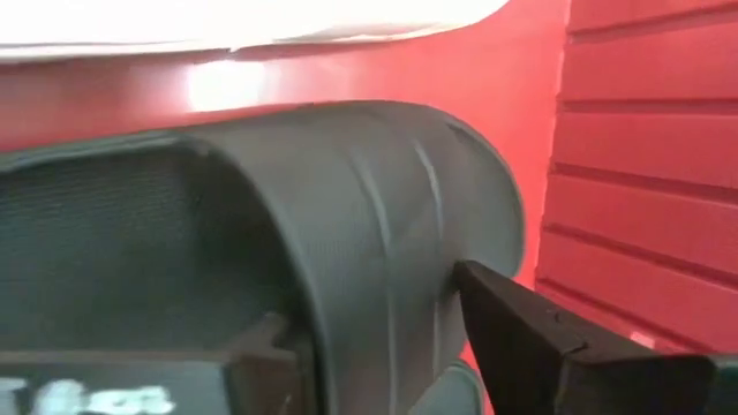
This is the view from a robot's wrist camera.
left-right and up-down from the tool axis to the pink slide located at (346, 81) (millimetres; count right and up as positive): -19, 52
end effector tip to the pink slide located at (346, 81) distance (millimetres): 70
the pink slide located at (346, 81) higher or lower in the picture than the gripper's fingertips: higher
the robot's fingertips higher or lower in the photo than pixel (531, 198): lower
